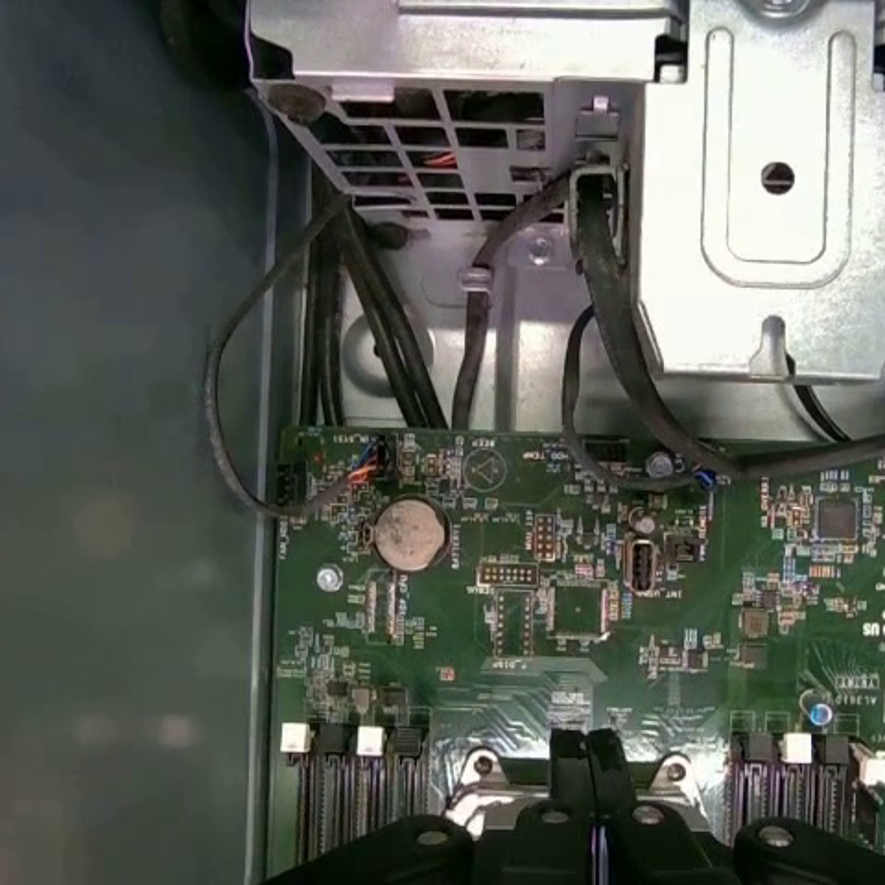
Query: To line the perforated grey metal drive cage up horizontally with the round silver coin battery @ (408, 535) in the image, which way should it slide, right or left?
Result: left
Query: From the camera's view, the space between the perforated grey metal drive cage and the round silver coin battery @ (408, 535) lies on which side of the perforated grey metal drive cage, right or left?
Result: left
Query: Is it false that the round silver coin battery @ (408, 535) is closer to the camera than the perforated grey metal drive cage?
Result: yes
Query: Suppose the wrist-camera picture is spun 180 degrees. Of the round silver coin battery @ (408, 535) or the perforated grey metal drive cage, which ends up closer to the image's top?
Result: the round silver coin battery
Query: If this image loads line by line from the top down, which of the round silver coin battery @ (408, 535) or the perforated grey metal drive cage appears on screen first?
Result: the perforated grey metal drive cage
